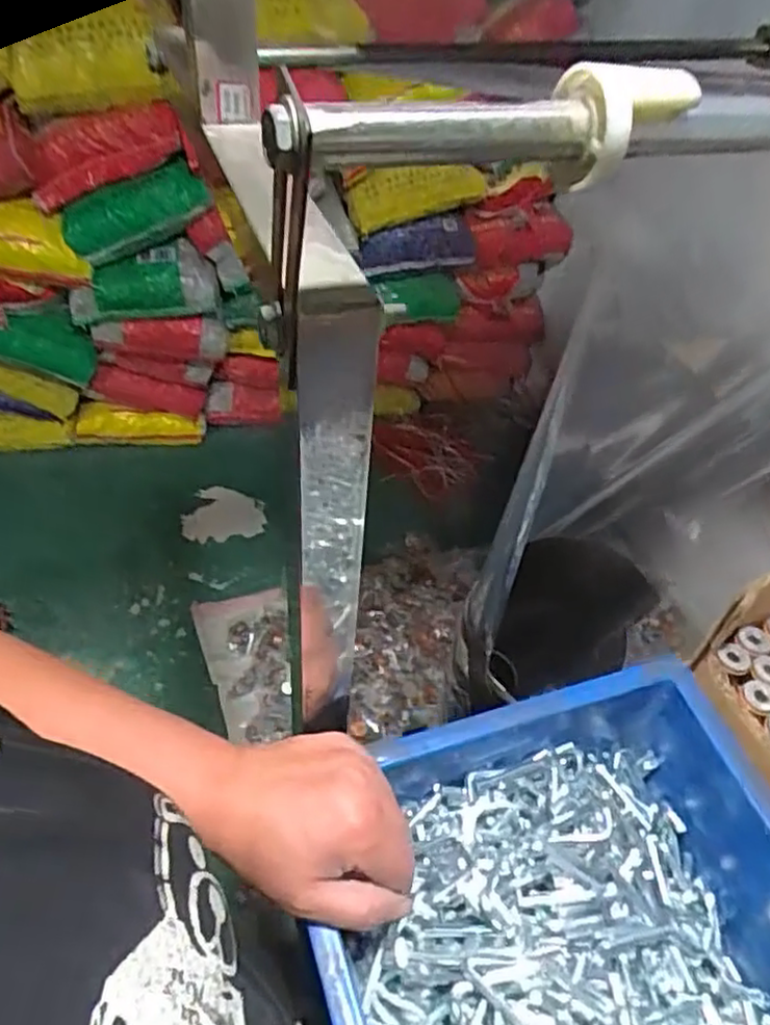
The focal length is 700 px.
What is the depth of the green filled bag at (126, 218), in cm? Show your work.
Edges: (64, 240), (205, 185)
Actual size: about 36.2 cm
Apparent size = sqrt((205 - 64)^2 + (240 - 185)^2) = 151 px
Distance from the camera = focal length * actual size / apparent size = 700 * 36.2 / 151 = 167.8 cm
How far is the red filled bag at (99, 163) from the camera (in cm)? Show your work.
Edges: (32, 195), (183, 131)
Actual size: about 37.5 cm
Apparent size = sqrt((183 - 32)^2 + (195 - 131)^2) = 164 px
Distance from the camera = focal length * actual size / apparent size = 700 * 37.5 / 164 = 160.1 cm
